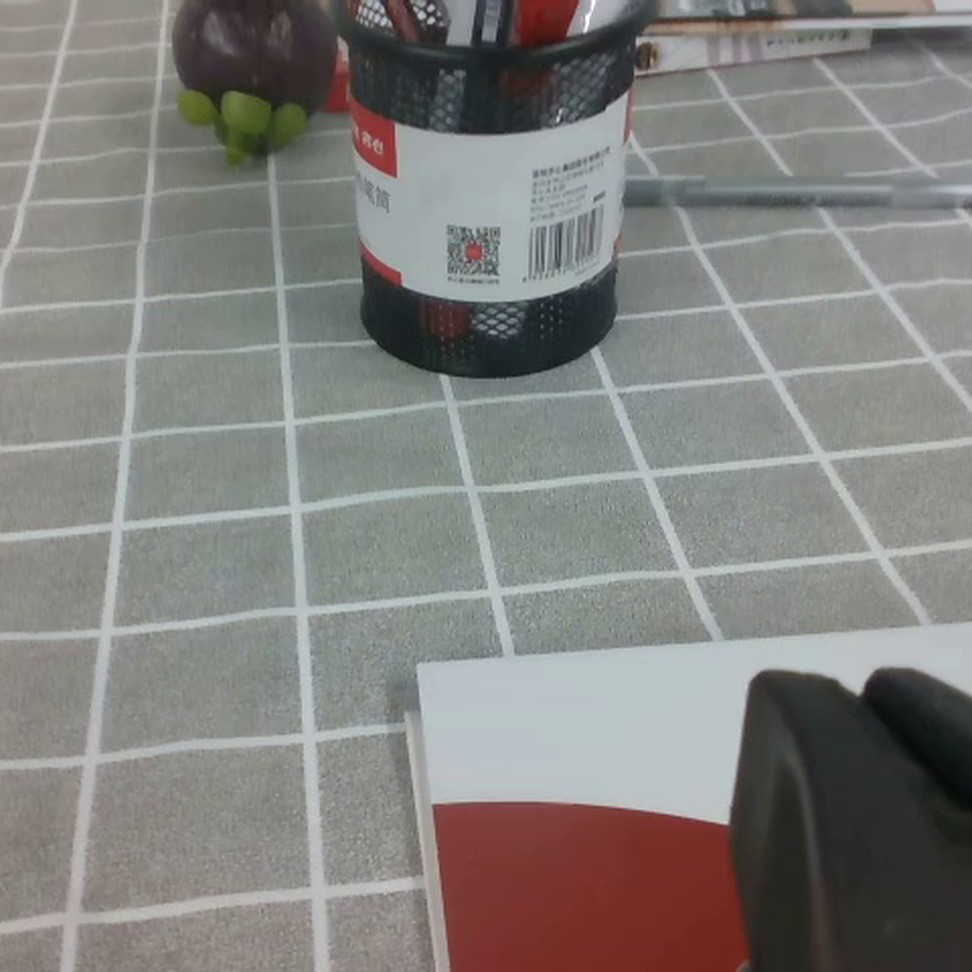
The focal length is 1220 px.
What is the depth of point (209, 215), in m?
0.463
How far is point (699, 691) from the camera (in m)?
0.273
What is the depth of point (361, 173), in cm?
35.9
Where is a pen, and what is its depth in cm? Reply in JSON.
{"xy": [815, 197], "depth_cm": 44.0}
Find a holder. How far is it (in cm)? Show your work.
Position in the image: (489, 205)
Opposite edges: (355, 189), (624, 189)
Span in pixels = 624 - 355 = 269 px
Physical span ~ 7.8 cm
Depth = focal length * physical span / span in pixels = 1220 * 7.8 / 269 = 35.4 cm
